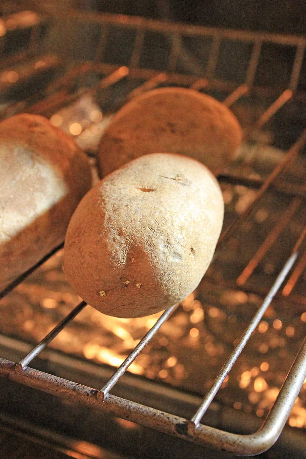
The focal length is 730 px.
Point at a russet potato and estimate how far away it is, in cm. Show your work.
Pixel: (144, 236)
Endpoints: (86, 300), (204, 167)
Span in the image = √((204 − 86)² + (300 − 167)²) = 178 px
True span ≈ 8.8 cm
Distance from the camera = focal length × true span ÷ span in the image = 730 × 8.8 ÷ 178 = 36.1 cm
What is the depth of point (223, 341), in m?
0.469
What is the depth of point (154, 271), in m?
0.349
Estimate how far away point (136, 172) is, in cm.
39.1
